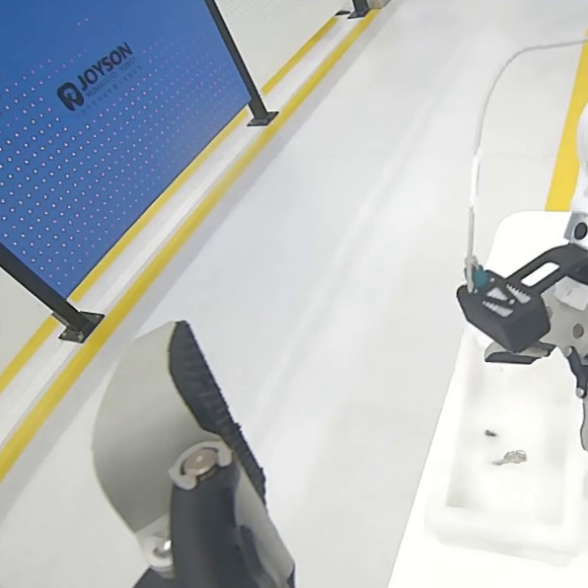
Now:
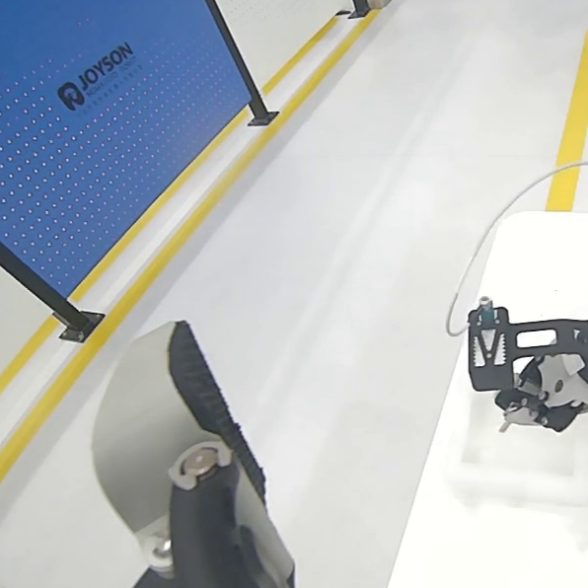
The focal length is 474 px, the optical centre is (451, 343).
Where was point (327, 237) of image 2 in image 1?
[326, 237]
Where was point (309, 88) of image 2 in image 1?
[308, 88]
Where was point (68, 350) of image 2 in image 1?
[67, 351]
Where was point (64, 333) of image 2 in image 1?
[64, 334]
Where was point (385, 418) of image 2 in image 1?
[385, 418]
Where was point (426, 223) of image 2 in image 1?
[426, 223]
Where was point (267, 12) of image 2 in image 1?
[267, 12]
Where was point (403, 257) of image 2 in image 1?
[402, 258]
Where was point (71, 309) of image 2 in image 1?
[70, 309]
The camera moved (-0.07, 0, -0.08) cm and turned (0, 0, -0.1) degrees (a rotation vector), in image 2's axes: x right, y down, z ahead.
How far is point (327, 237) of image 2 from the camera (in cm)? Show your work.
Same point in image 1: (326, 237)
Lens distortion: small
Corrected for the turn = (326, 237) rotated by (0, 0, 0.1) degrees = (326, 237)
Shift in x = 326 - 327 = -1 px, too small to triangulate
Depth ≈ 188.2 cm
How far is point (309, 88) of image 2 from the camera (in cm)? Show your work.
Same point in image 1: (308, 88)
Lens distortion: small
Corrected for the turn = (308, 88) rotated by (0, 0, 0.1) degrees = (308, 88)
Shift in x = 308 - 309 = -1 px, too small to triangulate
Depth ≈ 281.1 cm
